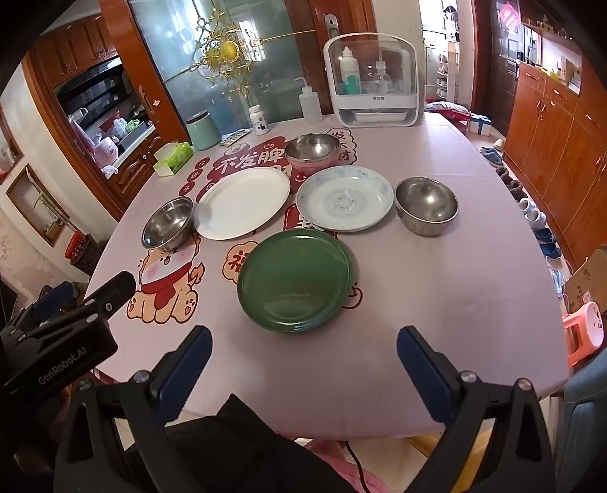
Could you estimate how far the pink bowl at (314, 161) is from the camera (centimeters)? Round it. 43 centimeters
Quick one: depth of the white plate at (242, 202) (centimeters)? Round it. 49 centimeters
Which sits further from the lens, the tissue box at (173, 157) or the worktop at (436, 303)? the tissue box
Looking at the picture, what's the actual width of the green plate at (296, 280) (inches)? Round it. 7 inches
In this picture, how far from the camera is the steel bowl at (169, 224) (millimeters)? 497 millimeters
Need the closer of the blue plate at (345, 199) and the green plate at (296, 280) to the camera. the green plate
